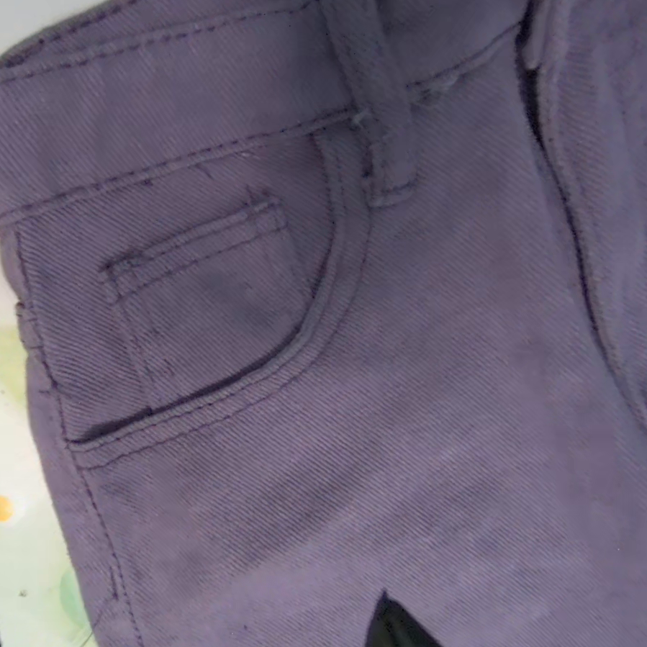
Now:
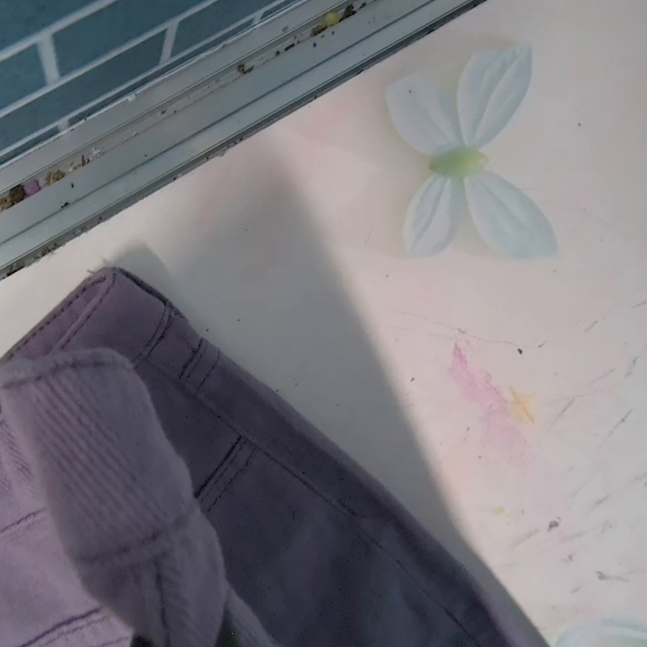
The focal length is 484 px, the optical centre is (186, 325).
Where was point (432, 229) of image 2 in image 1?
out of view
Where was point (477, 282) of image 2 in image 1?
out of view
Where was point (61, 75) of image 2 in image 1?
out of view
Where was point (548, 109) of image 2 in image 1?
out of view
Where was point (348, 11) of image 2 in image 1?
out of view
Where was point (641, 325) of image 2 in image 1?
out of view
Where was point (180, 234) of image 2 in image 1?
out of view
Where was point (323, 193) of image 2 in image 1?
out of view
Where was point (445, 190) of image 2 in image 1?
out of view
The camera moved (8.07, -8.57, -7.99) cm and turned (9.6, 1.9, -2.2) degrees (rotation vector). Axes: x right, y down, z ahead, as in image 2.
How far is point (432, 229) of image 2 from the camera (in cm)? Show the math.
In image 1: out of view, so can't triangulate
Depth by eye ≈ 25.2 cm
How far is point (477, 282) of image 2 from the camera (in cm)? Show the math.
In image 1: out of view, so can't triangulate
Depth by eye ≈ 25.6 cm
